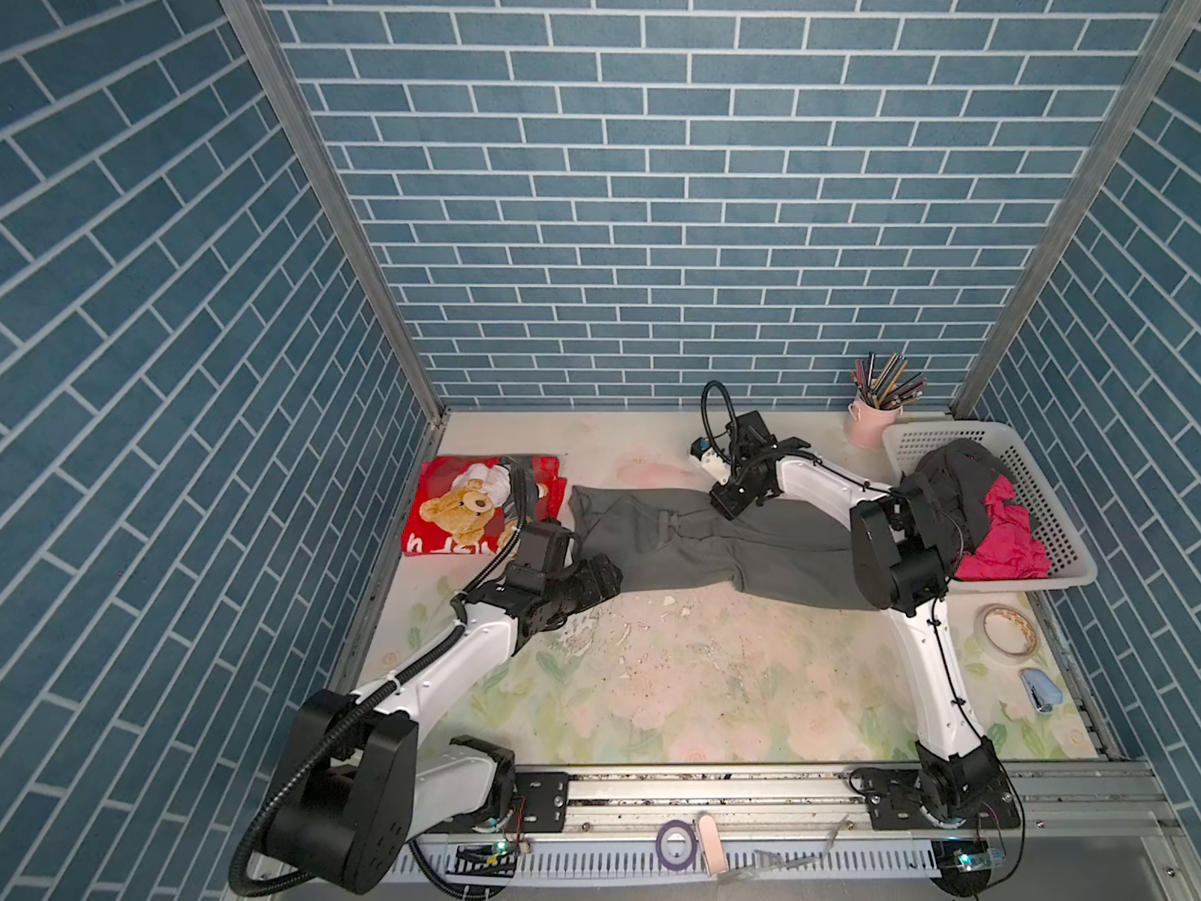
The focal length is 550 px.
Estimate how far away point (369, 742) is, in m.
0.416
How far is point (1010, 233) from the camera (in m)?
0.961
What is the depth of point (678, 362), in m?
1.174
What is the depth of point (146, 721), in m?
0.584
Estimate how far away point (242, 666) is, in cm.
71.0
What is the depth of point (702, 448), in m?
0.982
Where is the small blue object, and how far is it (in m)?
(1043, 694), 0.825 m
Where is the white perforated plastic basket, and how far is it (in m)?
(1071, 564), 0.914 m
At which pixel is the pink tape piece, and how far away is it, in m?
(711, 839), 0.699 m
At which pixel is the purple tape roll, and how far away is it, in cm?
(675, 823), 74.1 cm
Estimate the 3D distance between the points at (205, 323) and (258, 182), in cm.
23.4
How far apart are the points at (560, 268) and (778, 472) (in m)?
0.551
